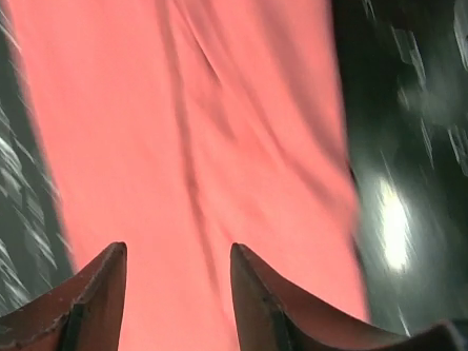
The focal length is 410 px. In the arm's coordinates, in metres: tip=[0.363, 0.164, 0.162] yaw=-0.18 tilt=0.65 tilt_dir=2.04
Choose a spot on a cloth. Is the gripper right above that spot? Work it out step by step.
Cloth: at (179, 61)
Where the gripper would land: (271, 154)
Gap right in the picture ≈ -0.066 m
Gap up in the picture ≈ 0.057 m
Picture right, in the arm's axes = (cos(yaw), sin(yaw)) = (cos(-0.18), sin(-0.18)) = (0.984, -0.179)
Picture up, in the arm's axes = (-sin(yaw), cos(yaw)) = (0.179, 0.984)
Move = gap right × picture right + gap up × picture up = -0.066 × (0.984, -0.179) + 0.057 × (0.179, 0.984) = (-0.055, 0.068) m
New position = tip + move = (0.363, 0.164) + (-0.055, 0.068) = (0.308, 0.232) m
Distance to move = √((-0.055)² + 0.068²) = 0.087 m
Lined up (within 0.02 m)? 0.087 ≥ 0.02, so no
